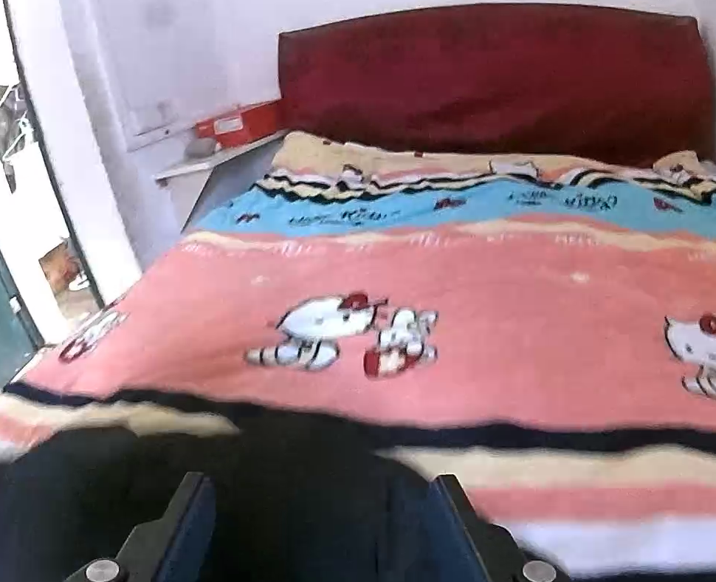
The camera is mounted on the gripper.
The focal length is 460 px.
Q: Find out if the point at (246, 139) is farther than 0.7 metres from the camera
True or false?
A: True
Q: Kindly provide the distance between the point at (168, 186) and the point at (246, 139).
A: Around 0.30 metres.
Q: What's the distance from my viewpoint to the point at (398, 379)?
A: The depth is 0.51 metres.
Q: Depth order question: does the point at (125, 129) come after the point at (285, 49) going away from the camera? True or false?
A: False
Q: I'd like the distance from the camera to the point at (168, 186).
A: 1.40 metres from the camera.
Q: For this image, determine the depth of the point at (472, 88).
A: That's 1.30 metres.
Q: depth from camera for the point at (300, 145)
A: The point at (300, 145) sits about 1.49 metres away.
